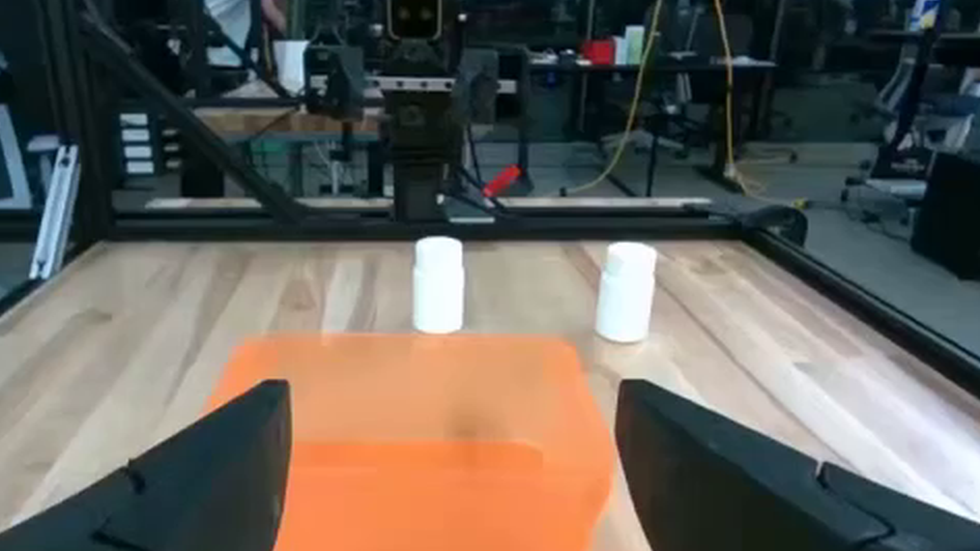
in gripper frame, up/down to the orange basket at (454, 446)? Use mm. down 163
how far do the fingers have to go forward to get to the orange basket
Use mm. Just the number. 249
